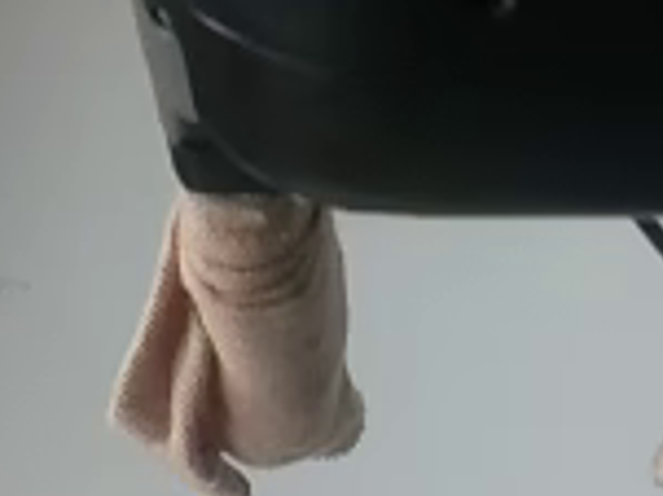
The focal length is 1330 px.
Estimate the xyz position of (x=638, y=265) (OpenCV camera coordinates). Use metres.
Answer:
(0.252, 0.014, 1.078)

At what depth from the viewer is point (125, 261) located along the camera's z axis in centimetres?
126.6

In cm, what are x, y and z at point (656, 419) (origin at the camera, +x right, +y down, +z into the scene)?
(25.3, 13.3, 101.7)

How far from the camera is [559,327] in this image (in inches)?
42.52

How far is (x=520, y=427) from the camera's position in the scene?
105.8 cm

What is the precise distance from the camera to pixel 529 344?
108.4cm

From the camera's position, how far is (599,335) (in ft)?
3.492

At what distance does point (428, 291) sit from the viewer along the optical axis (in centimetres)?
114.2

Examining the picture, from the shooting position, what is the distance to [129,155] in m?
1.317

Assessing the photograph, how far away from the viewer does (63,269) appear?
4.232 feet

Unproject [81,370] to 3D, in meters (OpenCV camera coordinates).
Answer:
(-0.227, 0.113, 1.234)

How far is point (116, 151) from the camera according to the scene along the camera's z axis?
1.326 m
